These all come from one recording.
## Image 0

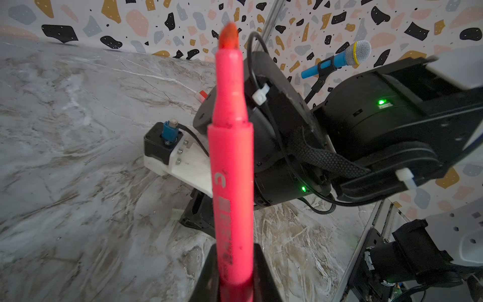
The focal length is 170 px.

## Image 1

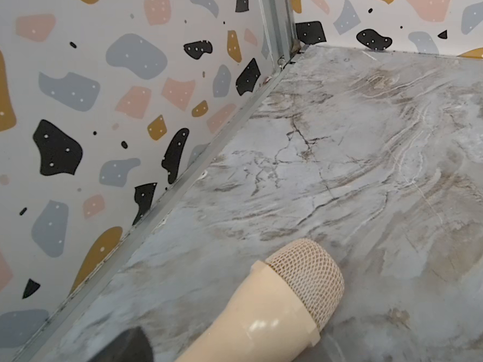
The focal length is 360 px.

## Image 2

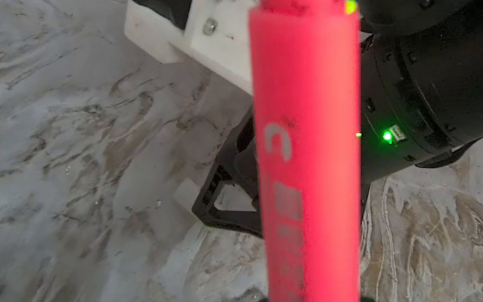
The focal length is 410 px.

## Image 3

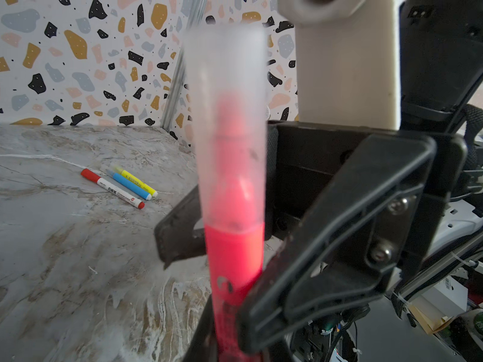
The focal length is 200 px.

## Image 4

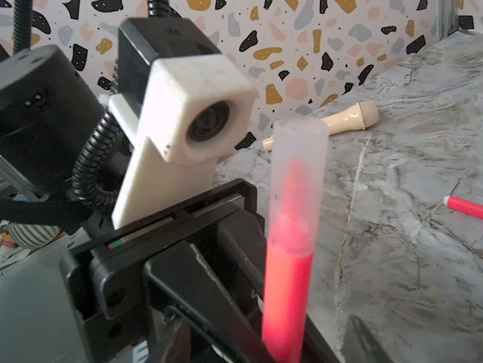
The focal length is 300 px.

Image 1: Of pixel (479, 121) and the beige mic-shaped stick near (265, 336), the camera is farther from pixel (479, 121).
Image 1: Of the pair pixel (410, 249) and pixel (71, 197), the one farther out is pixel (71, 197).
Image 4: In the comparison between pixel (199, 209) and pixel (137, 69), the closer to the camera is pixel (137, 69).
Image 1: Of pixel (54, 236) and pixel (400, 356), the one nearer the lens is pixel (400, 356).
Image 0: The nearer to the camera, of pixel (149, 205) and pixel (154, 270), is pixel (154, 270).
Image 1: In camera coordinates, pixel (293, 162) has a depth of 31.4 centimetres.
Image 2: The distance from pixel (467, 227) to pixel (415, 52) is 26.3 centimetres.
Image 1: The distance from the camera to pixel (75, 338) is 25.5 centimetres.
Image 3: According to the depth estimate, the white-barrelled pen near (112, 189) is 43.5 centimetres from the camera.
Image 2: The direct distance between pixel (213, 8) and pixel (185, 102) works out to 16.0 centimetres.
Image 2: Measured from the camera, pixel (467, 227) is 34.4 centimetres away.
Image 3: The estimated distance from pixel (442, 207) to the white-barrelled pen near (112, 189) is 50.2 centimetres.
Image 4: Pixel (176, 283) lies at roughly 11.9 centimetres from the camera.
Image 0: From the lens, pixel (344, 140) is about 13.1 centimetres away.
